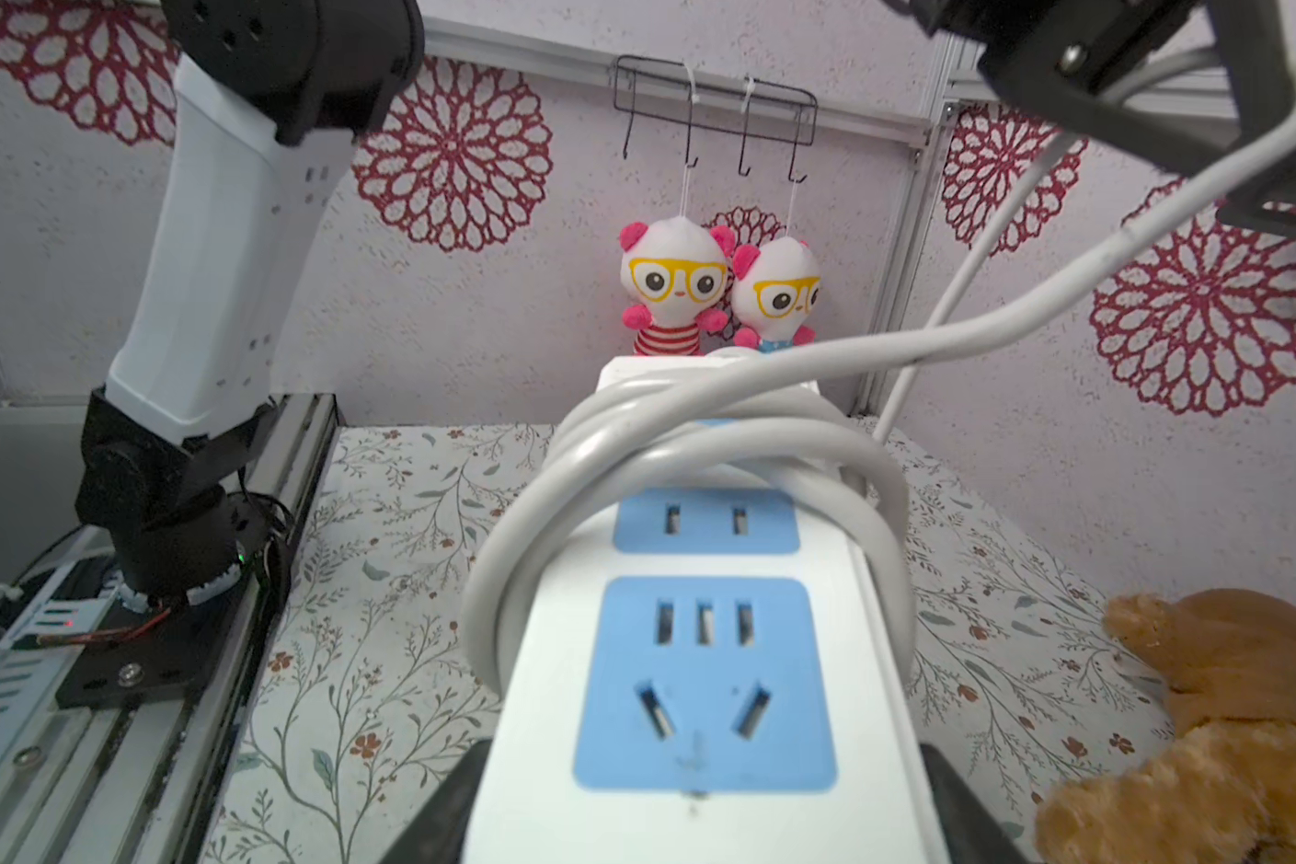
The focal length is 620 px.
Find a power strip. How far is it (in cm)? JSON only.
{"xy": [707, 842], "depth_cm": 6.7}
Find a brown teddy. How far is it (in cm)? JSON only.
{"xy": [1284, 769], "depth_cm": 33.5}
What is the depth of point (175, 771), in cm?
33.7
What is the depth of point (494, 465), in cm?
65.0
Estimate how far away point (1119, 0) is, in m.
0.178
